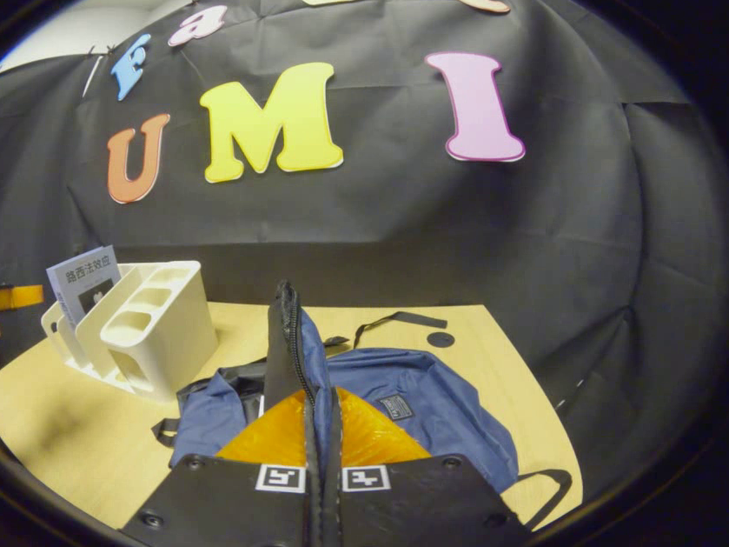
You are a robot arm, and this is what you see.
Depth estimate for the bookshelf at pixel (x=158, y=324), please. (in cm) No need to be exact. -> Maybe 31 centimetres.
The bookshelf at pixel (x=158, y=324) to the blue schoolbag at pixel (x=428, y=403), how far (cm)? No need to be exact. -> Estimated: 39 centimetres.
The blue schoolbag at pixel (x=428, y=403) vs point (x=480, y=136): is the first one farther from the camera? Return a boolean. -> false
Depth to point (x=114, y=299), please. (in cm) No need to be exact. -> I'd say 38 centimetres.
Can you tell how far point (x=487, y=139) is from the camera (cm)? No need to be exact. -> About 47 centimetres.
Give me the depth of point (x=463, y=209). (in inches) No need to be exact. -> Around 22 inches.
